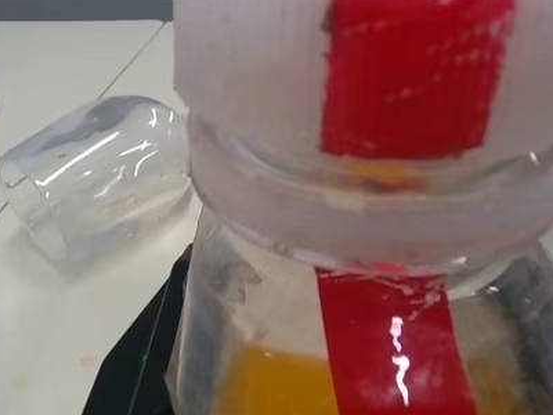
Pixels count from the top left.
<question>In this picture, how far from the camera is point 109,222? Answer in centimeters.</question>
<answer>27 centimeters.</answer>
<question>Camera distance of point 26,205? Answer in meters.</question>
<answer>It's about 0.25 meters away.</answer>
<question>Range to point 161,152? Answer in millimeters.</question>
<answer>282 millimeters, roughly.</answer>
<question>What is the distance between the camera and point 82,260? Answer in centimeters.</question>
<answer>About 28 centimeters from the camera.</answer>
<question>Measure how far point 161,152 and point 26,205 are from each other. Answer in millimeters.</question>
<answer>Around 69 millimeters.</answer>
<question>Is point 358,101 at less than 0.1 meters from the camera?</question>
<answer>Yes.</answer>
